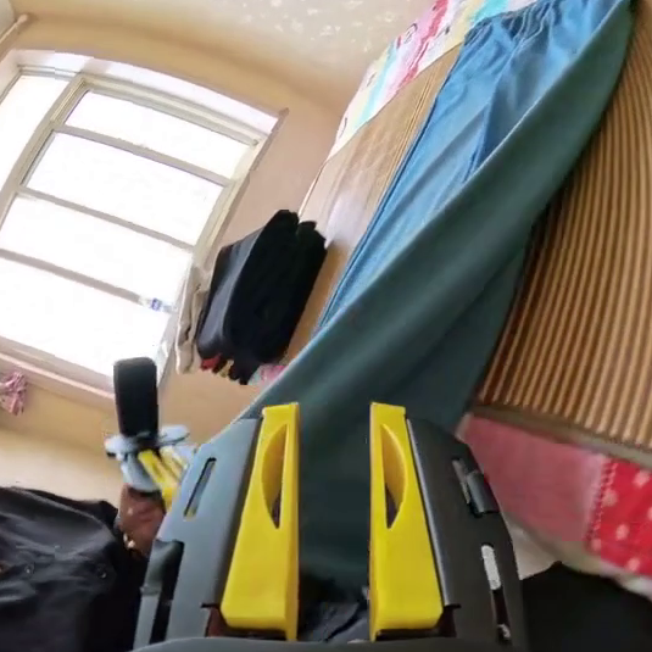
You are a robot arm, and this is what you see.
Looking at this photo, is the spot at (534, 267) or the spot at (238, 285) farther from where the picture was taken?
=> The spot at (238, 285).
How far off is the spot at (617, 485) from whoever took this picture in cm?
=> Approximately 14.0cm.
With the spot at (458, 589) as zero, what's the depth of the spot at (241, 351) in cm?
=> Approximately 73.5cm.
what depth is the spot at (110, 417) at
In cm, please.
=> Approximately 164.9cm.
